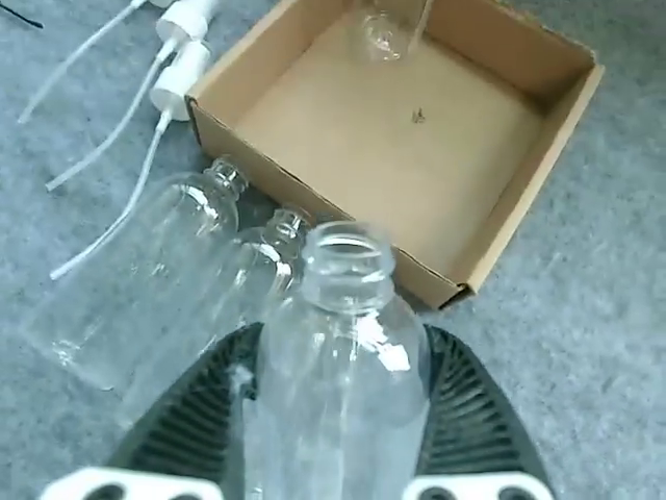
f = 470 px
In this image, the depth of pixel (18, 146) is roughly 23.0 cm.
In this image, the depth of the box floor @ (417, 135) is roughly 26.0 cm.
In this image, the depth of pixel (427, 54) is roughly 28.2 cm.
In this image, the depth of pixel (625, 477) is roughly 21.1 cm.
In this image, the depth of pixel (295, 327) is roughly 9.9 cm.
